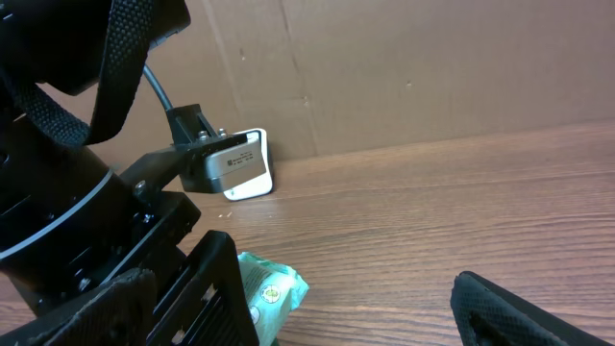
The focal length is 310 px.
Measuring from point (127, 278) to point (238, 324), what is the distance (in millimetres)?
96

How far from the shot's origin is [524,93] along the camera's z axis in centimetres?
51.4

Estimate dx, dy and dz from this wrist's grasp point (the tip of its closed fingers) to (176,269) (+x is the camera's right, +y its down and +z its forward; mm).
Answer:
(-56, 8, 40)

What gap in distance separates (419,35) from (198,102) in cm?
45.0

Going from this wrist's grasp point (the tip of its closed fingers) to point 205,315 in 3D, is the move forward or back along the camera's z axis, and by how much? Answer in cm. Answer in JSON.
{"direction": "forward", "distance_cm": 5.1}

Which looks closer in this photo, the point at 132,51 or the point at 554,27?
the point at 132,51

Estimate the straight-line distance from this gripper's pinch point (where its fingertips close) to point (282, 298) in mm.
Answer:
110

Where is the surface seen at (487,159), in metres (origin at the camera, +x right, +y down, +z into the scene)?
(0.284, -0.020, 0.480)

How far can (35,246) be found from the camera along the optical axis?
11.3 cm

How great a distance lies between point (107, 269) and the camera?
0.121 meters

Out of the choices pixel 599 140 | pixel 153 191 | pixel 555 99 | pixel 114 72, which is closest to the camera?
pixel 114 72

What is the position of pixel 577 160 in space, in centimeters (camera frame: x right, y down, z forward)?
(37.4, -1.6, 42.3)

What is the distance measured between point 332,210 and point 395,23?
0.324m

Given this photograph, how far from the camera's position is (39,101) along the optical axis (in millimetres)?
117

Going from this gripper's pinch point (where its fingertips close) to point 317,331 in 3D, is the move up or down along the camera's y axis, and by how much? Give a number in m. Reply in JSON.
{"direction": "down", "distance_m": 0.112}

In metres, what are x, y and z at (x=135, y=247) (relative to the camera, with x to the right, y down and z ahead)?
(-0.066, 0.030, 0.121)

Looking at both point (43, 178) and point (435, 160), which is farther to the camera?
point (435, 160)

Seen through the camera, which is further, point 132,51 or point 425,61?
point 425,61

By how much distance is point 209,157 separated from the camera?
0.168 meters

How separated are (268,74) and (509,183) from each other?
0.439 meters

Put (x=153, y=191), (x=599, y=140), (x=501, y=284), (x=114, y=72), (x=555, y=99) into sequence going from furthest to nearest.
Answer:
(x=555, y=99)
(x=599, y=140)
(x=501, y=284)
(x=153, y=191)
(x=114, y=72)

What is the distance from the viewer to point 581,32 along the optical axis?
45.9 centimetres

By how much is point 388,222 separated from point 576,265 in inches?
7.28

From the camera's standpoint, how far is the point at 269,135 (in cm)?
66.0

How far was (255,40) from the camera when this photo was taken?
1.885ft

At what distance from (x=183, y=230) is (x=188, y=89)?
0.588 metres

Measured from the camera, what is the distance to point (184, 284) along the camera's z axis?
0.432 feet
